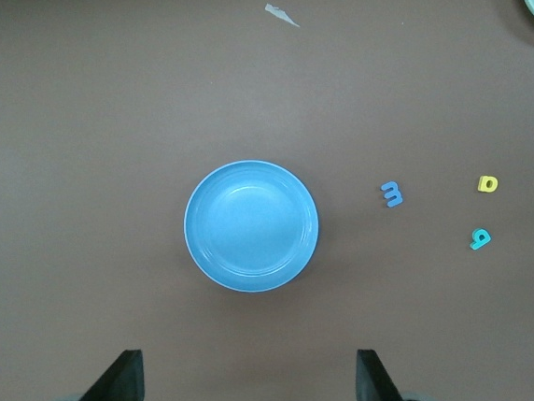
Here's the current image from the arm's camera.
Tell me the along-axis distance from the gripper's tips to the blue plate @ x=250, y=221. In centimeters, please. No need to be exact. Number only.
39

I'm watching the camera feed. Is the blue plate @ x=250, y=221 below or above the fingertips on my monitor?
above

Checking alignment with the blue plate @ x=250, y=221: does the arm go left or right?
left

